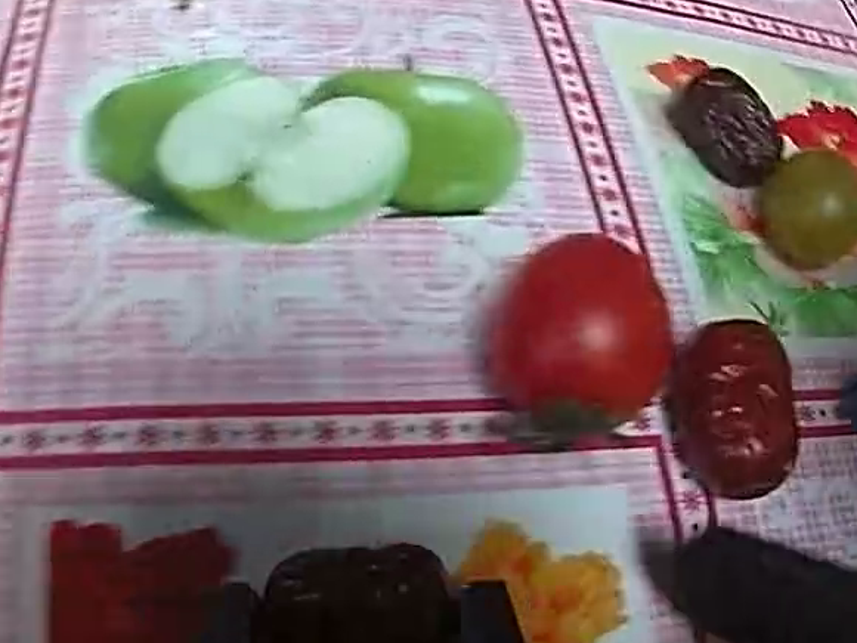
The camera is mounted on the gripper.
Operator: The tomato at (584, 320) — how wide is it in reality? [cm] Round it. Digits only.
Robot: 3
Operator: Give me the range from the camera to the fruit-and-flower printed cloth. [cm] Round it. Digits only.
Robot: 14
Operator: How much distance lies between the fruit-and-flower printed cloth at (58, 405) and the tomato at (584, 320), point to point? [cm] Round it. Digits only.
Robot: 8
